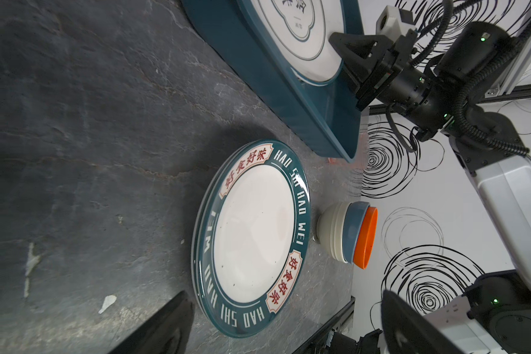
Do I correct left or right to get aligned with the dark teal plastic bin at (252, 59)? left
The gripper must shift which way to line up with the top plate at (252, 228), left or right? left
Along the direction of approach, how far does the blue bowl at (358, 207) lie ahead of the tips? 25.6cm
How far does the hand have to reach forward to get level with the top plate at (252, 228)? 13.2cm
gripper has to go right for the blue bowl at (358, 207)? yes
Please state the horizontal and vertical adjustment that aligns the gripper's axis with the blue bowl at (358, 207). 13.8cm to the right, 11.8cm down
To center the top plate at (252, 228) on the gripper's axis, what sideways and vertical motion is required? 3.9cm to the left, 6.3cm down
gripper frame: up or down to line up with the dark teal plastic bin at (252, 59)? up
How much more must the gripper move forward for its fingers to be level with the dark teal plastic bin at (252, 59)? 13.8cm
